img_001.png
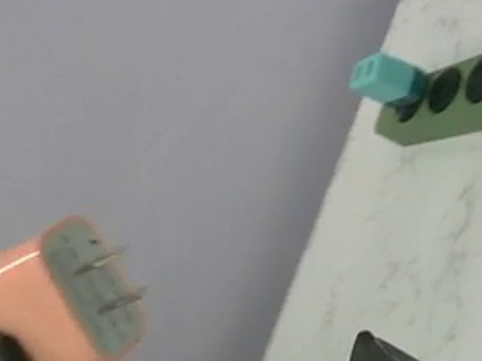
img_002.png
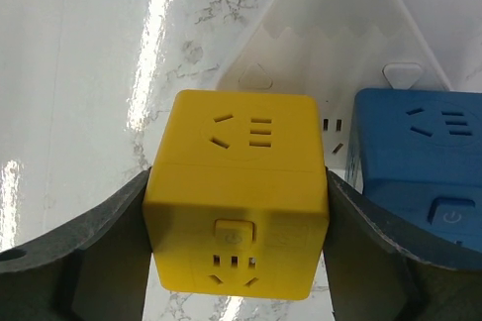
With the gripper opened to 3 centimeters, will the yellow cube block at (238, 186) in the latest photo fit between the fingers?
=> no
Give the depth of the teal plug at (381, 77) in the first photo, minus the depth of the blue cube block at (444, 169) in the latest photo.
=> 45.2 centimeters
